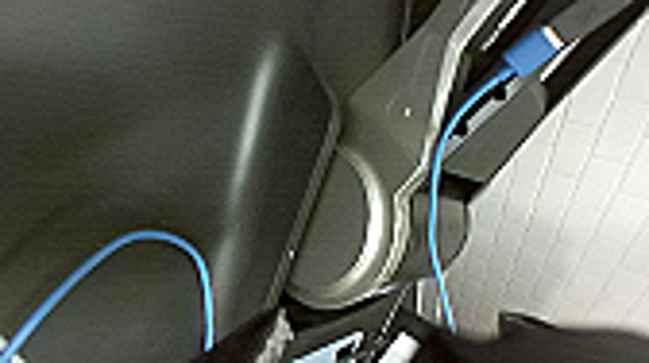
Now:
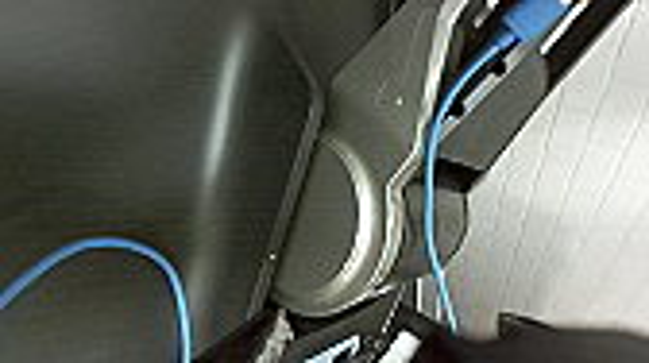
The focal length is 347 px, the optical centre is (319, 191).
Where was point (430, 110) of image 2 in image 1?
[437, 129]
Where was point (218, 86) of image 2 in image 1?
[249, 100]
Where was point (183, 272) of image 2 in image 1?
[211, 263]
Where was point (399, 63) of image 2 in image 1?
[411, 86]
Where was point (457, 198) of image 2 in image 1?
[458, 208]
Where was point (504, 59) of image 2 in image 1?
[504, 87]
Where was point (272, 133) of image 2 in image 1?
[294, 143]
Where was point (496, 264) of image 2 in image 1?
[497, 272]
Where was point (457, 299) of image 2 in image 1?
[457, 303]
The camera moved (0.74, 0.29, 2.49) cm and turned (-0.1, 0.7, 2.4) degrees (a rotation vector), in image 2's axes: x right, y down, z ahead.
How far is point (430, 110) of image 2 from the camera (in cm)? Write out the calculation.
Same point in image 1: (437, 129)
Lens distortion: small
With the camera's turn undone = (437, 129) rotated by (0.1, -0.7, -2.4) degrees = (430, 124)
Parallax in y = 124 - 110 = 14 px
Pixels from centre = 124 - 191 = -67 px
Depth = (focal length · move down - pixels from centre · move ahead) / parallax = (347 · 0.29 - (-67) · 2.49) / 14 = (100.63 - (-166.83)) / 14 = 267.46 / 14 = 19.1 cm
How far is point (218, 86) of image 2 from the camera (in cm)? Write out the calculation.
Same point in image 1: (249, 100)
Lens distortion: small
With the camera's turn undone = (249, 100) rotated by (0.1, -0.7, -2.4) degrees = (241, 102)
Parallax in x = 241 - 218 = 23 px
Pixels from centre = 241 - 319 = -78 px
Depth = (focal length · move right - pixels from centre · move ahead) / parallax = (347 · 0.74 - (-78) · 2.49) / 23 = (256.78 - (-194.22)) / 23 = 451 / 23 = 19.6 cm
